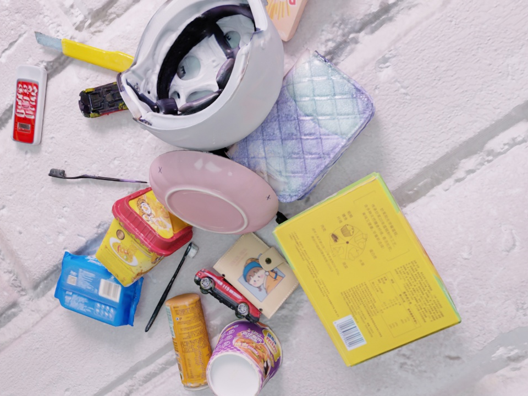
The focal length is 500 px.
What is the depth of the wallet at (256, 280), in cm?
76.7
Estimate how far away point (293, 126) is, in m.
0.675
